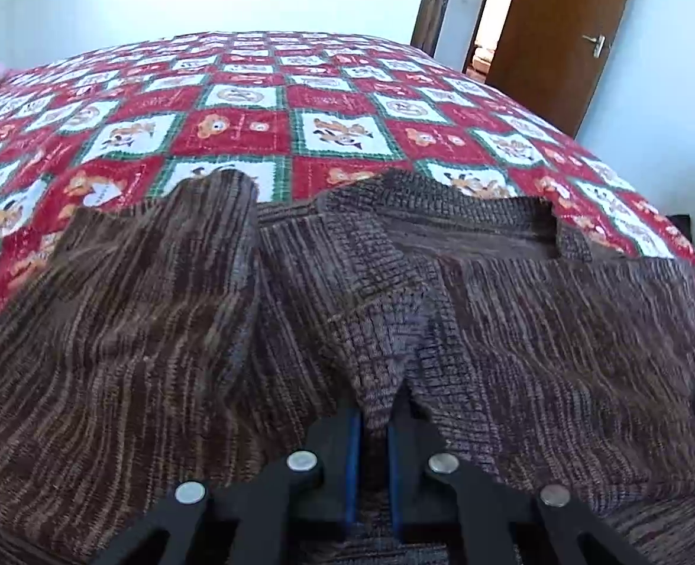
What's the 3D distance the spot at (462, 18) to the spot at (272, 159)? (in centimeters) Tell me briefly.
=> About 425.6 cm, straight-line.
What's the 3D distance the spot at (86, 404) to the spot at (649, 252)? (in centimeters) Tell me briefly.
=> About 40.4 cm, straight-line.
What's the 3D distance the spot at (241, 272) to the spot at (375, 18)? (in centimeters) Tell me briefly.
=> About 223.9 cm, straight-line.
Find the depth of the spot at (400, 374). (in centimeters) Tell me briefly.
=> Somewhere near 11.7 cm.
